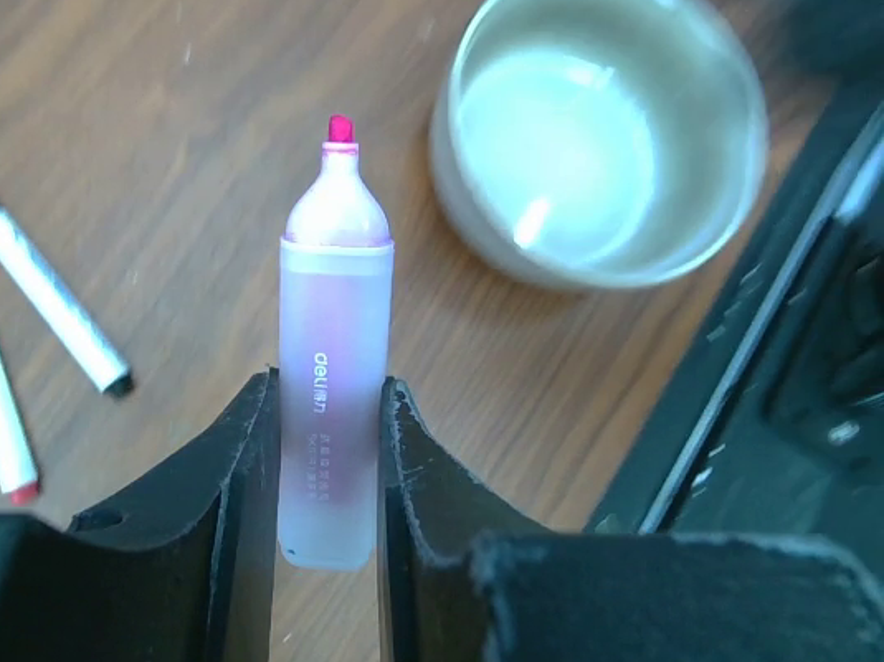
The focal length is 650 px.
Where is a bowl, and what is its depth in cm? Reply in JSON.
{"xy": [598, 116], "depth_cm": 32.9}
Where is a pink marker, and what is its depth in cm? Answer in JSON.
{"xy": [339, 248], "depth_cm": 13.0}
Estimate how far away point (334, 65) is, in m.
0.314
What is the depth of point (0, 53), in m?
0.283
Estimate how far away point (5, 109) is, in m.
0.280
